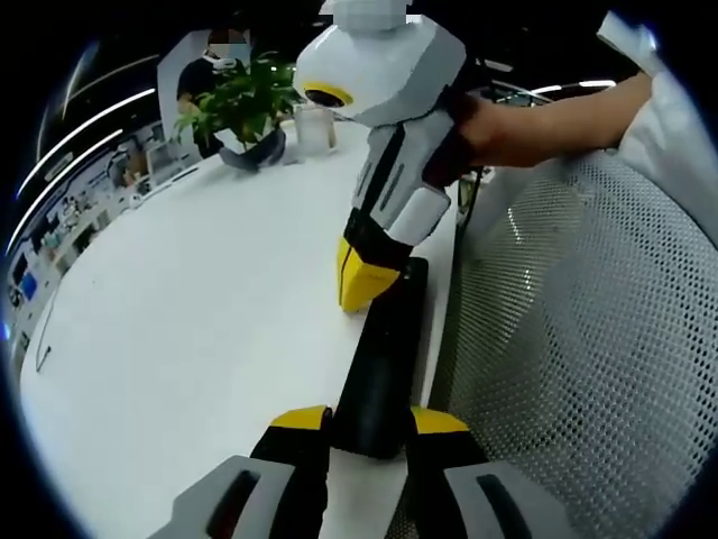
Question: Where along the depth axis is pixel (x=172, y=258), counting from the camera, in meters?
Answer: roughly 0.242 m

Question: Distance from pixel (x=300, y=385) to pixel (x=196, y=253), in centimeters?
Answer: roughly 23.9 cm

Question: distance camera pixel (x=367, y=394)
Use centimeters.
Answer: roughly 12.1 cm

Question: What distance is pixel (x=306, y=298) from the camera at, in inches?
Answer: roughly 7.6 in

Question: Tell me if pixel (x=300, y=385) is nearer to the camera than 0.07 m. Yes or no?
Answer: no

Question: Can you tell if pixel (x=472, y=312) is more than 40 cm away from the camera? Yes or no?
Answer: no

